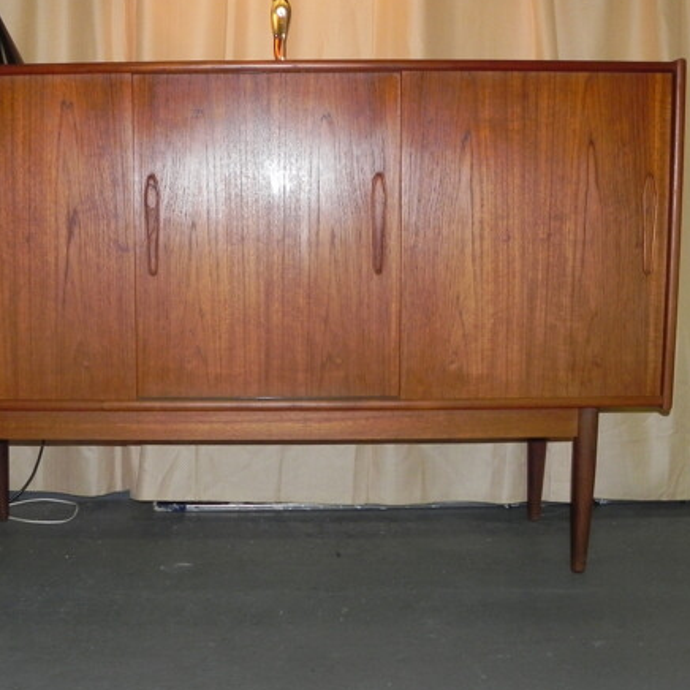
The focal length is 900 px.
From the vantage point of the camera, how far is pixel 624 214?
1.71 metres

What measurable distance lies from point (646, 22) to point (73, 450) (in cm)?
176

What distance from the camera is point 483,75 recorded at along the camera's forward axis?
1.66 metres

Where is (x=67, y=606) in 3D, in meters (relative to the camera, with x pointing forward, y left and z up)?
(1.67, 0.53, -0.50)

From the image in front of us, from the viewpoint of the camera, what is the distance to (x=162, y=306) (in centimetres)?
166

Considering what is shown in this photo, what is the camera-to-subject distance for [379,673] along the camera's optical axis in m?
1.45

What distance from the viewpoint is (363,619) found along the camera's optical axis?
1646 millimetres

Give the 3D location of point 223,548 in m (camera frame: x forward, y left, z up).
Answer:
(2.00, 0.27, -0.46)

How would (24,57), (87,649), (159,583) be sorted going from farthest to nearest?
1. (24,57)
2. (159,583)
3. (87,649)

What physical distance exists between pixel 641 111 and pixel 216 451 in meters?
1.23

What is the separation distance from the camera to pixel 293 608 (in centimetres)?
169

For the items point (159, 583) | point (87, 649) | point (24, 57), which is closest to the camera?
point (87, 649)

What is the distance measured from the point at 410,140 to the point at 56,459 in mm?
1239

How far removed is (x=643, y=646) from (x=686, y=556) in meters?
0.51

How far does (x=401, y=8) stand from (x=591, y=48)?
47cm

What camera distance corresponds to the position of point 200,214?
1645mm

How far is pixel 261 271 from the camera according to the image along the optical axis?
1659 mm

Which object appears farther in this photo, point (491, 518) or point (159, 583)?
point (491, 518)

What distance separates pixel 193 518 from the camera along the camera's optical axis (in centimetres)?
220

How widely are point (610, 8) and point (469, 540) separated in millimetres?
1320

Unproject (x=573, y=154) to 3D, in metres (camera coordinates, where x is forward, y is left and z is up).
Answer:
(1.69, -0.42, 0.35)

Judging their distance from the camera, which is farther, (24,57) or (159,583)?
(24,57)
